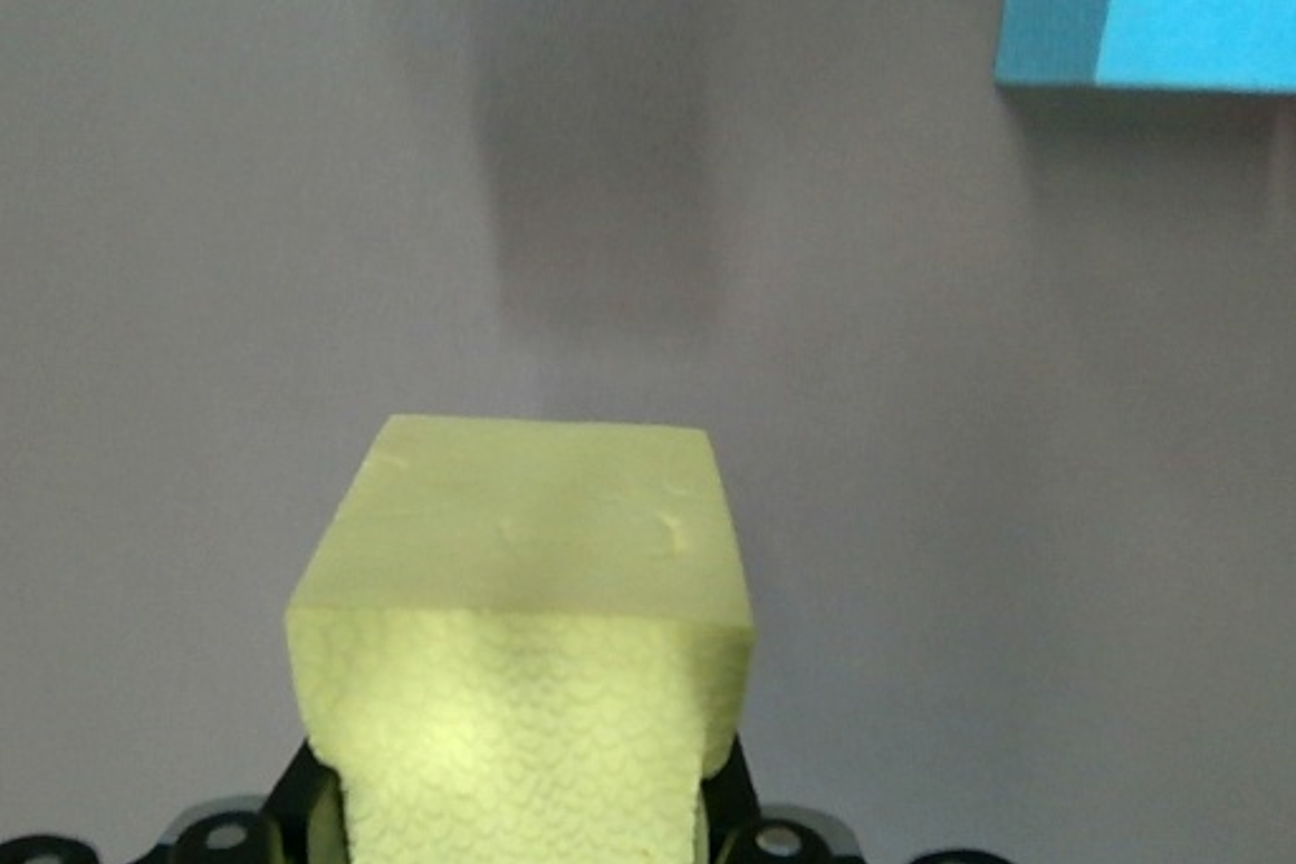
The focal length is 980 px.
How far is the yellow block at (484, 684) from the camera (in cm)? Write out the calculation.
Physical span ≈ 6.0 cm
Edges: (293, 674), (740, 699)
Span in pixels = √((740 − 293)² + (699 − 674)²) = 448 px
Distance = focal length × physical span ÷ span in pixels = 980 × 6.0 ÷ 448 = 13.1 cm
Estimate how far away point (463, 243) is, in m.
0.27
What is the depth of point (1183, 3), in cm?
19.5
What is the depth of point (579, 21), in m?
0.25
